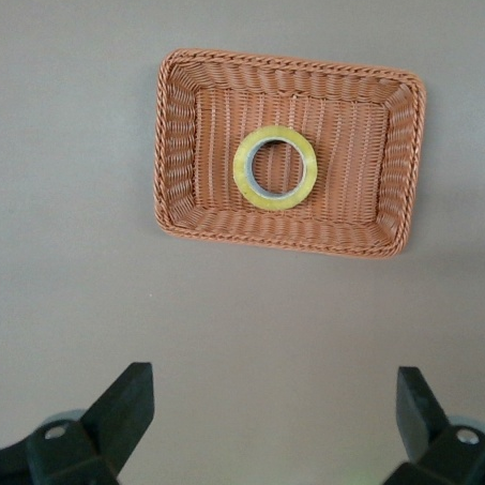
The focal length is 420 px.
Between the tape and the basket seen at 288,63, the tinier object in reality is the tape.
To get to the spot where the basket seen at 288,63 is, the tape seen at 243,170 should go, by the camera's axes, 0.06 m right, 0.14 m up and 0.03 m back.
